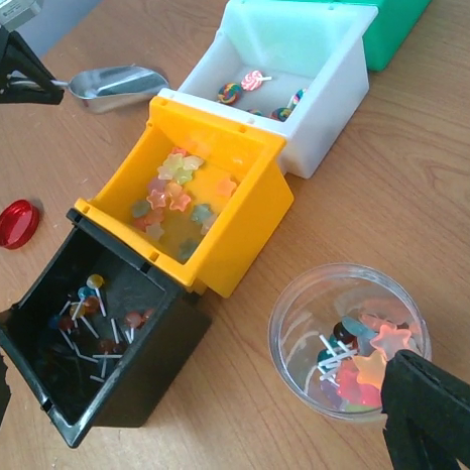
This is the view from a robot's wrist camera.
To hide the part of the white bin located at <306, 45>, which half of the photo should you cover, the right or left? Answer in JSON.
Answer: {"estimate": "right"}
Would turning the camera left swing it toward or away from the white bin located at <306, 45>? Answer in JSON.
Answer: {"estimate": "away from"}
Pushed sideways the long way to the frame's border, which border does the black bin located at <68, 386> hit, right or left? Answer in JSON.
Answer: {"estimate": "right"}
